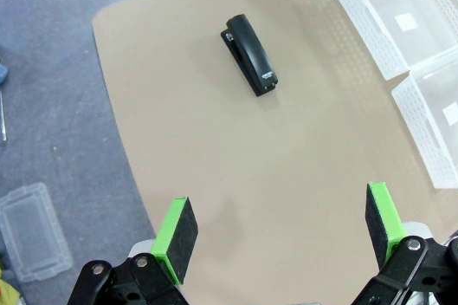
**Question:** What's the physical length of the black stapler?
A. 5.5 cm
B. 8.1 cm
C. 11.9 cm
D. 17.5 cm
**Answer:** C

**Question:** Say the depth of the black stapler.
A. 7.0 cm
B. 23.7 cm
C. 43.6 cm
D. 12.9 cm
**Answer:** C

